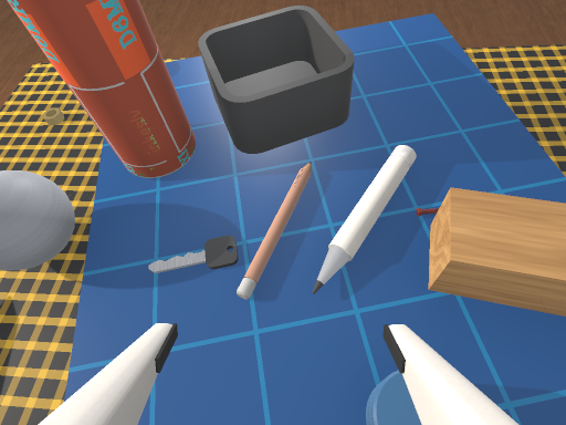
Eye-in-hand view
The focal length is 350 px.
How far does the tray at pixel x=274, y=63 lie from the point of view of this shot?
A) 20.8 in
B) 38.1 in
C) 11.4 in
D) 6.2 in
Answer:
C)
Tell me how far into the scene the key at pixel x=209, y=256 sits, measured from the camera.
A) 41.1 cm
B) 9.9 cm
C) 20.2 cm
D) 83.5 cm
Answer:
C)
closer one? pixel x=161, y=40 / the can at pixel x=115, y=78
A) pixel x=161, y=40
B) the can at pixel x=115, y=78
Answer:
B)
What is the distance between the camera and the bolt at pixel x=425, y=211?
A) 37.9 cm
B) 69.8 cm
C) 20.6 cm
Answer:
C)
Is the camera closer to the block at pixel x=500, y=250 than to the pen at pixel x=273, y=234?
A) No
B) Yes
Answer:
B)
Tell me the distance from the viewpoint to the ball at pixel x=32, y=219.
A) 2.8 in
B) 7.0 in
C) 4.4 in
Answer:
B)
